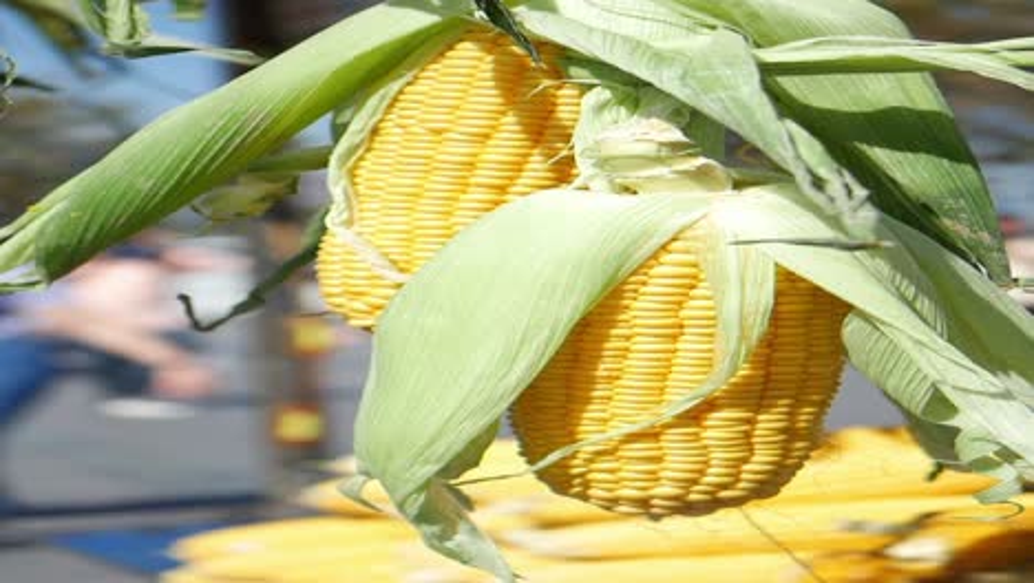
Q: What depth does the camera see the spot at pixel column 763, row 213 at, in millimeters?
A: I'd say 438 mm.
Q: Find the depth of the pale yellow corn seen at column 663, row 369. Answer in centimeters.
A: 44.3 cm or so.
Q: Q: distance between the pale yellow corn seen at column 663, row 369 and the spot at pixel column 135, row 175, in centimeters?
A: Around 9.5 cm.
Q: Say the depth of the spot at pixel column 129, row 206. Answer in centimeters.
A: Roughly 45.5 cm.
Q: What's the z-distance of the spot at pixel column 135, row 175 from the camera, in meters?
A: About 0.454 m.
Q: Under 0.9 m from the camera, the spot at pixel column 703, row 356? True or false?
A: True.
